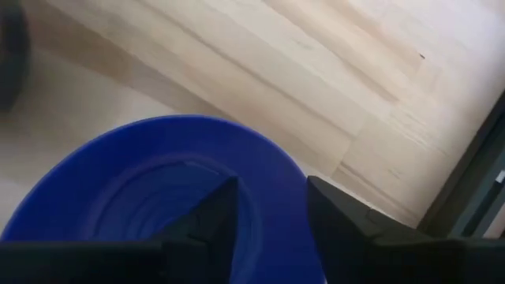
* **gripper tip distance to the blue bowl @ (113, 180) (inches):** 2.7
